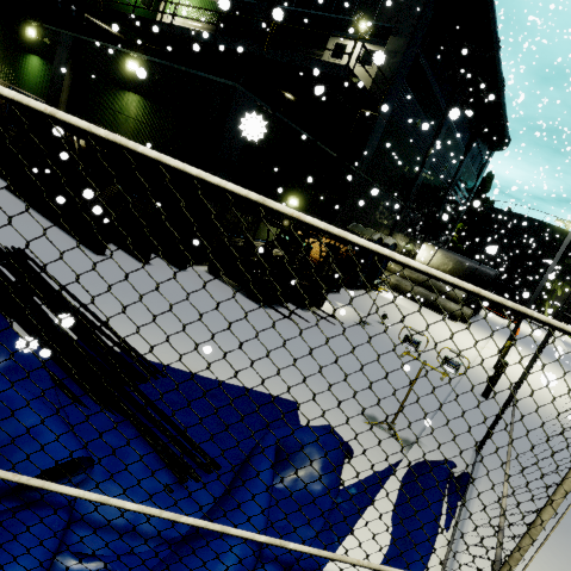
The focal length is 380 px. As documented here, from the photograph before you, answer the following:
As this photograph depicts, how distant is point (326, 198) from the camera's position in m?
16.7

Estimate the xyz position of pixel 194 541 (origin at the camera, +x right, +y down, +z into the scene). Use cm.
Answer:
(-75, 215, 314)

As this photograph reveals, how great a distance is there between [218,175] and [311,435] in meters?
8.53

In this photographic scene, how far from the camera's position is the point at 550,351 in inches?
980

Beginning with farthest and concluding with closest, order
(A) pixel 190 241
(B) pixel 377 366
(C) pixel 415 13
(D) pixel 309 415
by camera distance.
(C) pixel 415 13, (A) pixel 190 241, (B) pixel 377 366, (D) pixel 309 415

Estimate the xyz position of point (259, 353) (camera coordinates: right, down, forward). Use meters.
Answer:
(-0.51, 1.41, 7.79)

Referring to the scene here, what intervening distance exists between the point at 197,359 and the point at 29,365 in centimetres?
248

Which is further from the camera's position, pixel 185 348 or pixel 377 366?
pixel 377 366

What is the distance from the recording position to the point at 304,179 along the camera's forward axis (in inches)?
586

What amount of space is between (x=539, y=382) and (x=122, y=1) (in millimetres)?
28366

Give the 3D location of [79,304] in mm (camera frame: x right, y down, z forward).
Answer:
(-3547, 362, 6956)

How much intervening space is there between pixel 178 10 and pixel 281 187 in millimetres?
16759

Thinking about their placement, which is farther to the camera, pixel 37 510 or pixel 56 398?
pixel 56 398

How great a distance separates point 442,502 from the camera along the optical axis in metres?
4.62

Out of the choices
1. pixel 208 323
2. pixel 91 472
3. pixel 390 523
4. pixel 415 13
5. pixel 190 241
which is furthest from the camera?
pixel 415 13

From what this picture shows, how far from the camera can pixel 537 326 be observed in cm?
4362

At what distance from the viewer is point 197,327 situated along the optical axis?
789 centimetres

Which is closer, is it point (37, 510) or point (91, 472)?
point (37, 510)

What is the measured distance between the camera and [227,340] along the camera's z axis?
7.81 meters

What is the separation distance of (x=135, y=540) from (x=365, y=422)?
4332mm

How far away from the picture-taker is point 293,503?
4.15 metres

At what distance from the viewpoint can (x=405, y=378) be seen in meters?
9.55

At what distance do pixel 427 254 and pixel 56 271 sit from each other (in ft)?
82.4
